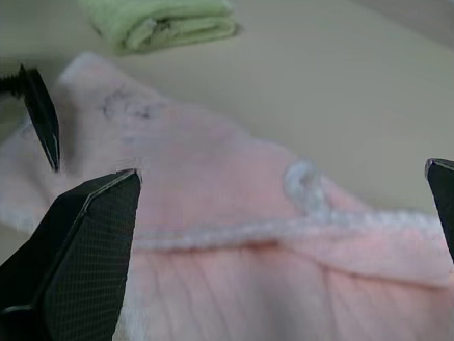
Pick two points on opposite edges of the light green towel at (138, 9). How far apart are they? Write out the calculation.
Physical span ≈ 15.5 cm
Opposite edges: (89, 14), (226, 2)
Apparent span = √((226 - 89)² + (14 - 2)²) = 138 px
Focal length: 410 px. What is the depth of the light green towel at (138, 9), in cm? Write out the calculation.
Depth = focal length · physical span / apparent span = 410 · 15.5 / 138 = 46.1 cm
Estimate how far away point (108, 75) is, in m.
0.39
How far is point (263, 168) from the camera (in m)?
0.29
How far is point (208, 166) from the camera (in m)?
0.29
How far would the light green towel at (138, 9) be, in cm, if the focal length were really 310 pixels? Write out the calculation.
Depth = focal length · physical span / apparent span = 310 · 15.5 / 138 = 34.8 cm
